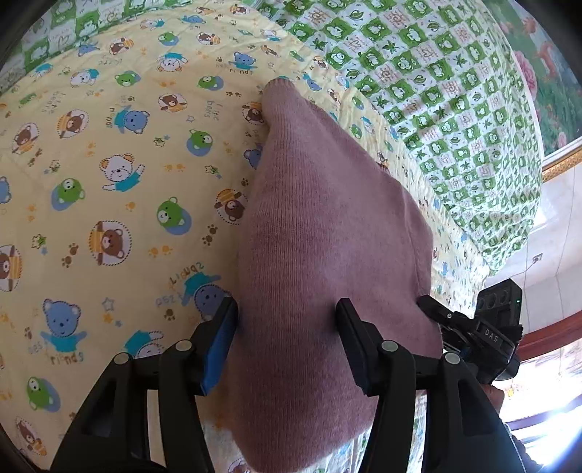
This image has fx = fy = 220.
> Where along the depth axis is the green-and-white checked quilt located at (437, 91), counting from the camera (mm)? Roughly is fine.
262 mm
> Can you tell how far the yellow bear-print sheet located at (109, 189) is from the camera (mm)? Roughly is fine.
108 mm
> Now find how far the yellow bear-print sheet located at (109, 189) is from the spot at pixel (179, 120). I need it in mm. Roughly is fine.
81 mm
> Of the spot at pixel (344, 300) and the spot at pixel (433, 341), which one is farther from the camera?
The spot at pixel (433, 341)
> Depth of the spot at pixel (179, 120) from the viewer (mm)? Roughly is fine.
148 mm
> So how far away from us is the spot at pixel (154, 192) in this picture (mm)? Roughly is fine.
128 mm
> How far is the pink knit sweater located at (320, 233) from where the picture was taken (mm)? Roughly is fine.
124 mm
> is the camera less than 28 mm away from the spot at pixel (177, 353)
No
